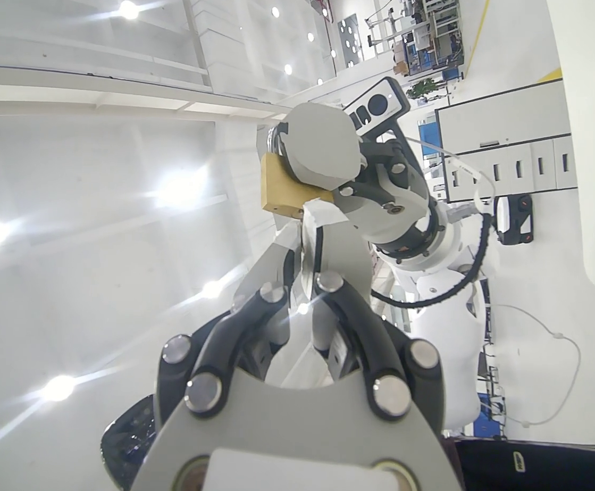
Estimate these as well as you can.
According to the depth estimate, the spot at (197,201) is 3.44 m from the camera.
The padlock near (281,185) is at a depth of 0.14 m.
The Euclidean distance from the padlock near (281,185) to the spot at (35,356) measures 3.12 m.
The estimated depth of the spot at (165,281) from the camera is 3.12 m.
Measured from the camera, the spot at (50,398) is 2.03 m away.
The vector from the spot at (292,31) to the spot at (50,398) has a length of 7.12 m.
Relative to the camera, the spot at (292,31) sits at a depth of 5.08 m.
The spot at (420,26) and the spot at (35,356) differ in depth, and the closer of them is the spot at (35,356).
